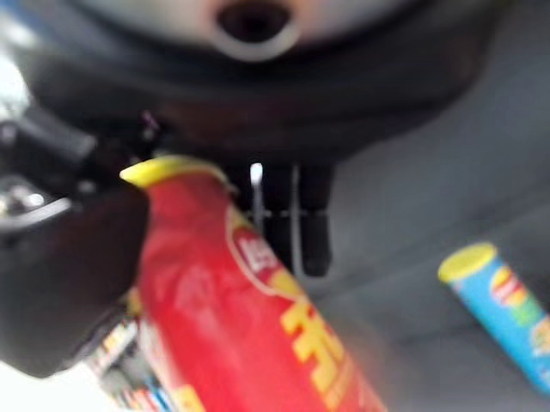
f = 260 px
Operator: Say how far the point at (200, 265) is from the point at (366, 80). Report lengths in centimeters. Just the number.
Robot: 6.3
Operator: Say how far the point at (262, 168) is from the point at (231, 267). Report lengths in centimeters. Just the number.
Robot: 6.3
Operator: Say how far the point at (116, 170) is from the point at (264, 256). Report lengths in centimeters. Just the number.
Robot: 5.0
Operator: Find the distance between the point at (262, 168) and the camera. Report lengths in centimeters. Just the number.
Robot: 12.3
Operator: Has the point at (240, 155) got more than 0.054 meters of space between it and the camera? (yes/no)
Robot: yes
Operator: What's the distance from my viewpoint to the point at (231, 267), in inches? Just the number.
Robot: 2.8
